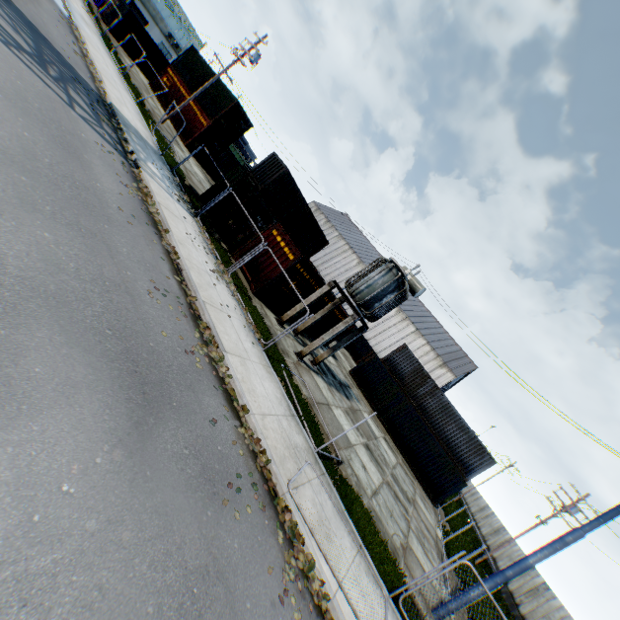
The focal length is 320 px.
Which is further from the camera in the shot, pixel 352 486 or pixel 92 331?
pixel 352 486

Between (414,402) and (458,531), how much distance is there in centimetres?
1241

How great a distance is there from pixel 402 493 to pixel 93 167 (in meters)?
19.3

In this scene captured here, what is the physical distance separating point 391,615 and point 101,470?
7674 mm

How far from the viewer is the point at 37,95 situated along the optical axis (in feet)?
28.4

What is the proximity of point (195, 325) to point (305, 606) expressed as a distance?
20.5 ft

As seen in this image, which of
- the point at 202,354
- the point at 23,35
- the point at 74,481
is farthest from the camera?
the point at 23,35

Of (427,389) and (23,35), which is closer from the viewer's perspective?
(23,35)

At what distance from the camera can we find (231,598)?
4.19 metres

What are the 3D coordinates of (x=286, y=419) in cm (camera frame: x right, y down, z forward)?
(-68, 319, 920)

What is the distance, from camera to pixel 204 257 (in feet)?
39.9

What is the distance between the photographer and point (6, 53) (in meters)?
8.61

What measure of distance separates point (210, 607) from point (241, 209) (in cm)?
1639

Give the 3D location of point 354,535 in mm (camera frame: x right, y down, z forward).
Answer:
(1186, 5955, 8289)

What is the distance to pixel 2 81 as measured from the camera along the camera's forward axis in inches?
295

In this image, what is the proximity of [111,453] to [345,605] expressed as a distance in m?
5.32

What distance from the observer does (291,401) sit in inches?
424

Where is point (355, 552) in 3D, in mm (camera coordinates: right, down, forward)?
(1131, 5972, 7735)

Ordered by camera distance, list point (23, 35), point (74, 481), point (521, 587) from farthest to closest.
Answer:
point (521, 587) > point (23, 35) > point (74, 481)

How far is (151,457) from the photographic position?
4497mm

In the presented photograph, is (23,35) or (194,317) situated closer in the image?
(194,317)

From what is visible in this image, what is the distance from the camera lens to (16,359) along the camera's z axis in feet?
12.2

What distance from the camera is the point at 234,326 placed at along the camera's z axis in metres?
10.2
